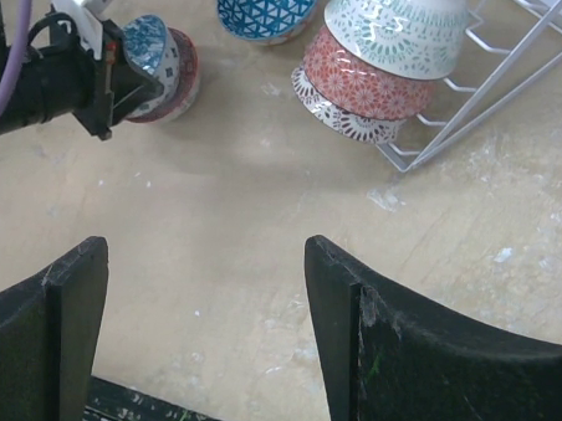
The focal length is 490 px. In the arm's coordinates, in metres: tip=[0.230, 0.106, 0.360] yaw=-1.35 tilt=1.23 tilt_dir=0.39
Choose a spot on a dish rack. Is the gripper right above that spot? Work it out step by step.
Dish rack: pixel (555, 9)
Spot straight below the gripper: (367, 309)
Error right in the image ≈ 0.162 m
Error up in the image ≈ 0.193 m
Image right, in the arm's axes = (cos(yaw), sin(yaw)) = (cos(-1.35), sin(-1.35)) = (0.219, -0.976)
Image up, in the arm's axes = (-sin(yaw), cos(yaw)) = (0.976, 0.219)
Move = error right * image right + error up * image up = 0.162 * (0.219, -0.976) + 0.193 * (0.976, 0.219) = (0.224, -0.116) m
New position = tip + move = (0.230, 0.106) + (0.224, -0.116) = (0.454, -0.010) m
Length of the move = sqrt(0.224^2 + (-0.116)^2) = 0.252 m
Lined up (within 0.02 m)? 0.252 >= 0.02, so no
